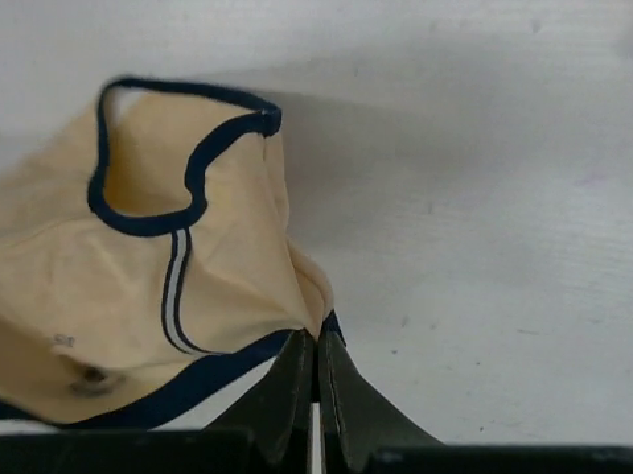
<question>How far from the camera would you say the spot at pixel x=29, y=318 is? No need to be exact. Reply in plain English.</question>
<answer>Seen from the camera, the spot at pixel x=29, y=318 lies at a depth of 10 in.</answer>
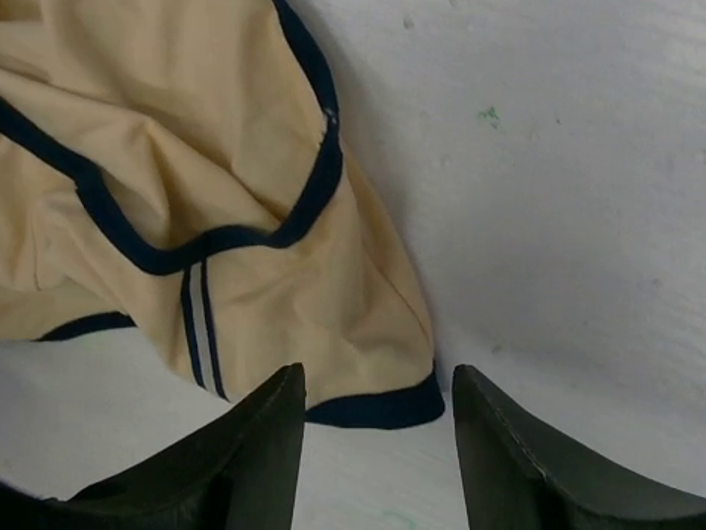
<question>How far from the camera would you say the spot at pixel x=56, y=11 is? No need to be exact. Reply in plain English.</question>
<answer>Seen from the camera, the spot at pixel x=56, y=11 lies at a depth of 7 in.</answer>
